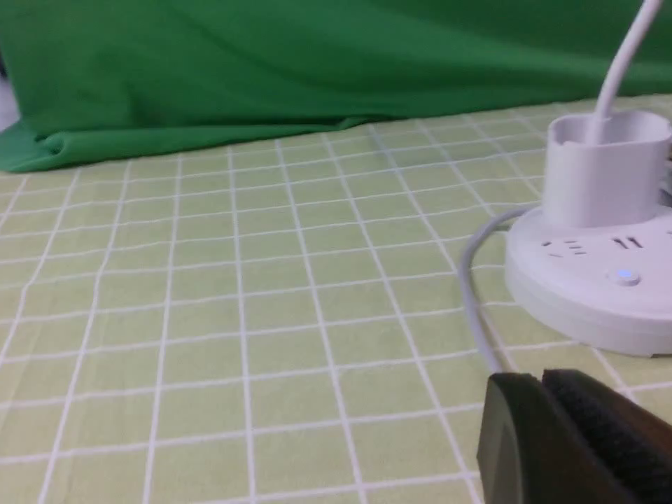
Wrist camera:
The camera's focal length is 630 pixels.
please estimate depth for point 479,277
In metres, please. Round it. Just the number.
0.41
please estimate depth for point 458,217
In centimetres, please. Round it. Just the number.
48
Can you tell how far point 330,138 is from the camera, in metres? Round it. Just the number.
0.61
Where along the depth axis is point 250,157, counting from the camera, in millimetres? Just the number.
592
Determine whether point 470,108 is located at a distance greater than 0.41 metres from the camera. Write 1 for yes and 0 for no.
1
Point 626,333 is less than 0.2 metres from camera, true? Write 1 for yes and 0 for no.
0
